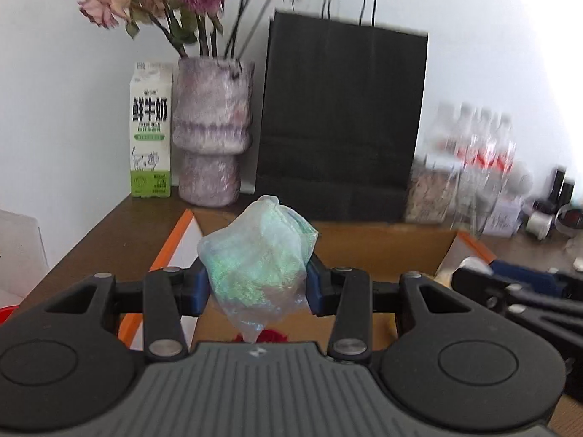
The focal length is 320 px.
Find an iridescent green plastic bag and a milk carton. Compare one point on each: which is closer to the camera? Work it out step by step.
Iridescent green plastic bag: pixel (255, 260), depth ≈ 12.2 cm
Milk carton: pixel (152, 79), depth ≈ 48.3 cm
Depths: 12.2 < 48.3
Closer: iridescent green plastic bag
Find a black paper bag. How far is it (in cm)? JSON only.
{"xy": [344, 87], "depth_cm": 46.0}
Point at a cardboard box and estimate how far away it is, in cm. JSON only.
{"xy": [386, 250], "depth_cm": 34.2}
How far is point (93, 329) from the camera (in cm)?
6.0
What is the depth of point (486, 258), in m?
0.266
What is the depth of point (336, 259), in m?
0.348
